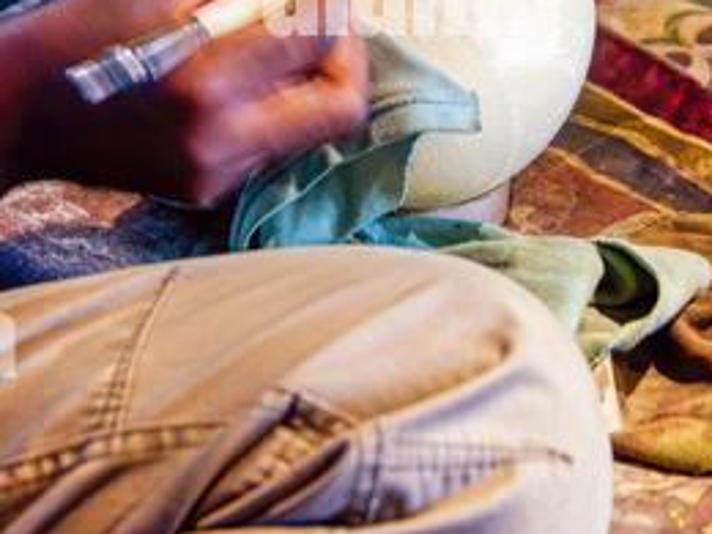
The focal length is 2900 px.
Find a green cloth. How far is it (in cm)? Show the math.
Position in the image: (373, 206)
Endpoints: (269, 168), (685, 305)
Size in pixels = √((685 − 269)² + (305 − 168)²) = 438 px
Real size ≈ 20.3 cm
Distance from the camera = focal length × real size ÷ size in pixels = 2900 × 20.3 ÷ 438 = 134.4 cm
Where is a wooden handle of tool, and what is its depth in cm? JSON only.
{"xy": [253, 1], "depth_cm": 116.0}
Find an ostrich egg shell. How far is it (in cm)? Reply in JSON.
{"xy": [486, 36], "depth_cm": 135.1}
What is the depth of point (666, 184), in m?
1.517
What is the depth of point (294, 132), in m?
1.174
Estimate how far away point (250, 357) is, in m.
1.142
